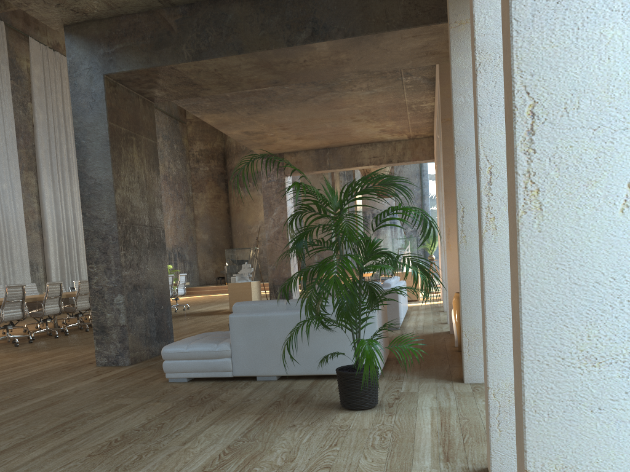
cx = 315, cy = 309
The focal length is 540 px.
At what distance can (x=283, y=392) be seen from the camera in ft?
14.5

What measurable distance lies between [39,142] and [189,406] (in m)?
16.2

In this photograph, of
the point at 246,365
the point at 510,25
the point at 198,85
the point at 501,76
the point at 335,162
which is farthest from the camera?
the point at 335,162

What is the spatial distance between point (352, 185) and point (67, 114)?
1790cm

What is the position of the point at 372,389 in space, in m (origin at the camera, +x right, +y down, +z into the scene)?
(0.40, 0.56, 3.72)

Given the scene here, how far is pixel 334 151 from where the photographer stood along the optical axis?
13.2 meters

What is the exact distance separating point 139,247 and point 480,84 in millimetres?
5114

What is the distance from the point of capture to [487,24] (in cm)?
227

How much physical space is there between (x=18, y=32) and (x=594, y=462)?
2016cm

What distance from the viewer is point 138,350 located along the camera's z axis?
6423 millimetres

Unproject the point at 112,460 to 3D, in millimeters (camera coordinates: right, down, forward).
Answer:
(-1131, 847, 3017)

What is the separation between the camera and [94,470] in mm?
2881

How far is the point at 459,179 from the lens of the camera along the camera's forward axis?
13.7ft

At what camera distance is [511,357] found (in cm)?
237

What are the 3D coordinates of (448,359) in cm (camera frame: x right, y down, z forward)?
(133, 50, 539)

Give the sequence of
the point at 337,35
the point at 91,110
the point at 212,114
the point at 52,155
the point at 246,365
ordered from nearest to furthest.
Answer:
1. the point at 246,365
2. the point at 337,35
3. the point at 91,110
4. the point at 212,114
5. the point at 52,155

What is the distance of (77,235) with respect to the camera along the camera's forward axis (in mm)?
18630

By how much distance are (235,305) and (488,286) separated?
10.0 ft

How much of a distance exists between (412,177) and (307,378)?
15529 mm

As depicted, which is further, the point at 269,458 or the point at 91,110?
the point at 91,110

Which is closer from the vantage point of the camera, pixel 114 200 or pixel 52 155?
pixel 114 200

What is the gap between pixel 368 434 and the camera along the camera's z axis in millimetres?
3197

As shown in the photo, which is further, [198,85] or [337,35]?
[198,85]
